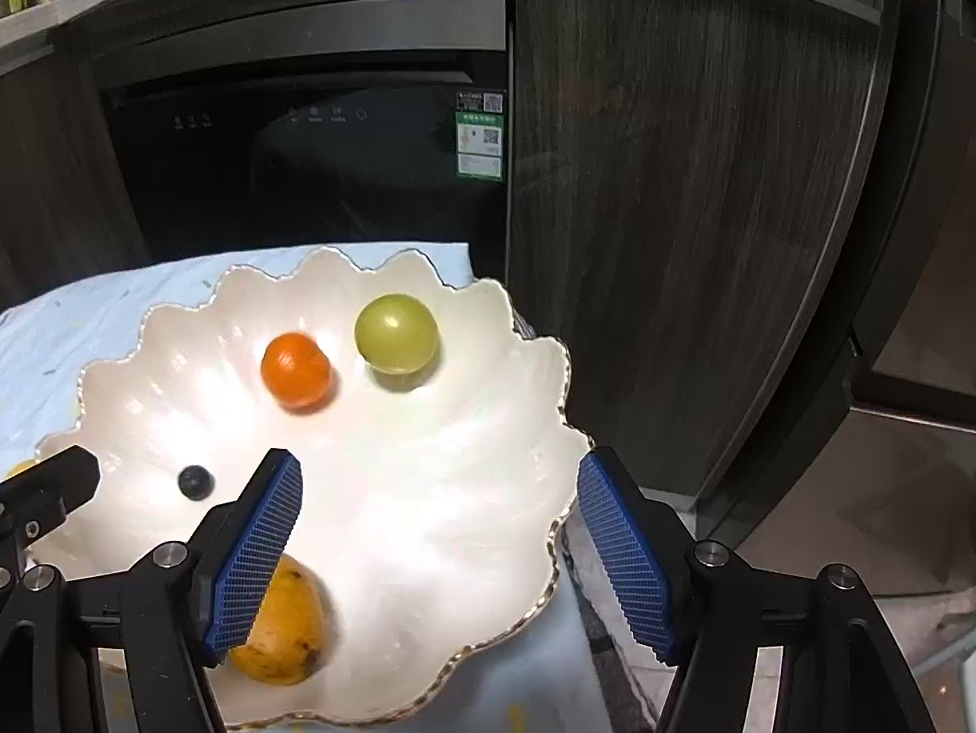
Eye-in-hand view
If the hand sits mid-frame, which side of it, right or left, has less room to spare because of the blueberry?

left

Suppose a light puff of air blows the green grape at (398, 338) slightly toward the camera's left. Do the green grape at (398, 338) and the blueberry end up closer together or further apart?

closer together

